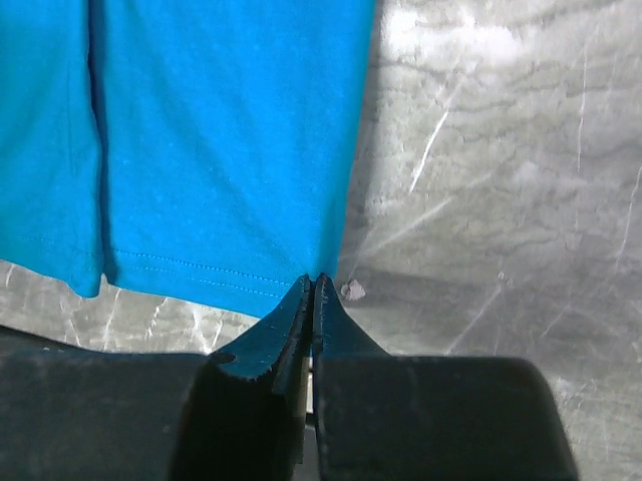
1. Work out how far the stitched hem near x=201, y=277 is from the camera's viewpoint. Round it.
18cm
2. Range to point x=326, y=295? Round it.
12cm
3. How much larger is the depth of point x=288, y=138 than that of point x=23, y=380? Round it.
12cm
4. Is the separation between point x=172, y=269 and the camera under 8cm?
Nope
